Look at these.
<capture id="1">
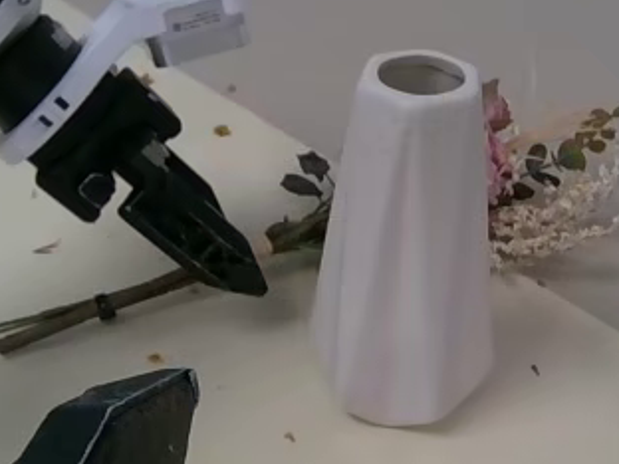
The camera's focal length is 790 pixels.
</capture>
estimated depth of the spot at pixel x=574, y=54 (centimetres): 64
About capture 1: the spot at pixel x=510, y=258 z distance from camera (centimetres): 42
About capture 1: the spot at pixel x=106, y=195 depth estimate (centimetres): 35
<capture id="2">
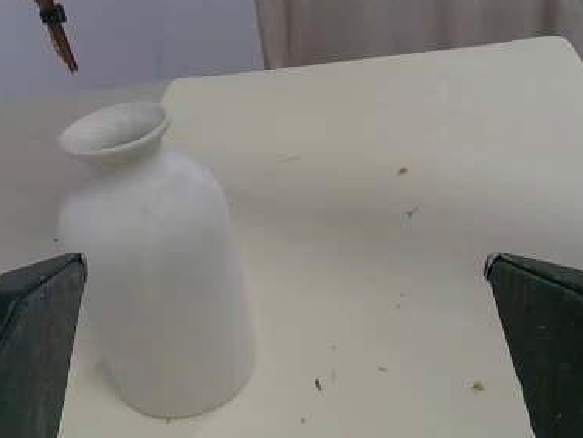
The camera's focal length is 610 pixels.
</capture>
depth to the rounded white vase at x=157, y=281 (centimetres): 25
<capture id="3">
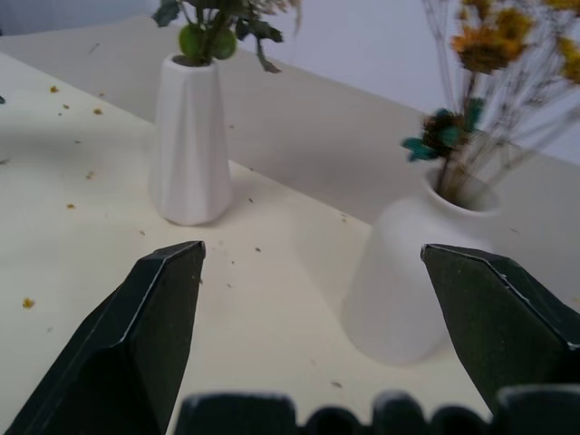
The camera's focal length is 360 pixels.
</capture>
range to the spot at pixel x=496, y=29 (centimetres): 18
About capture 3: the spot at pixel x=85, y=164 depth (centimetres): 40
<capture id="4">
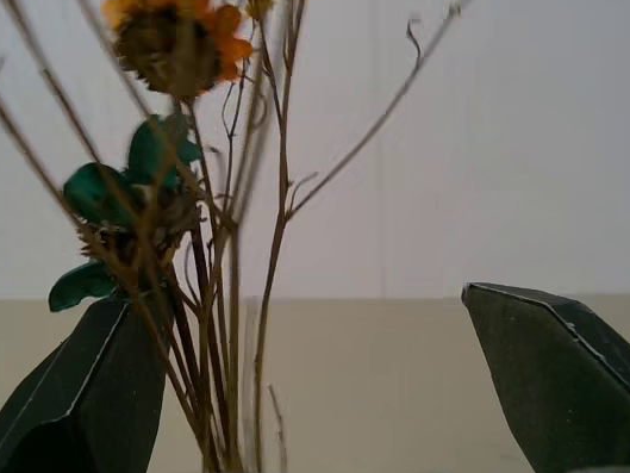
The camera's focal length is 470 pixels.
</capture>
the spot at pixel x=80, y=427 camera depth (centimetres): 6
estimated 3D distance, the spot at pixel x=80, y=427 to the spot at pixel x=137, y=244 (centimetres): 4
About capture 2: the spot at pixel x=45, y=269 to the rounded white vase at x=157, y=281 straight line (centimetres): 16
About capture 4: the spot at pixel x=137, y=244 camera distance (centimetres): 9
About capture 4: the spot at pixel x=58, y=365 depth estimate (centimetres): 6
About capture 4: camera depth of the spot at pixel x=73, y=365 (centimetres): 6
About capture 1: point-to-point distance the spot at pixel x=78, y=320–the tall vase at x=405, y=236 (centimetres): 18
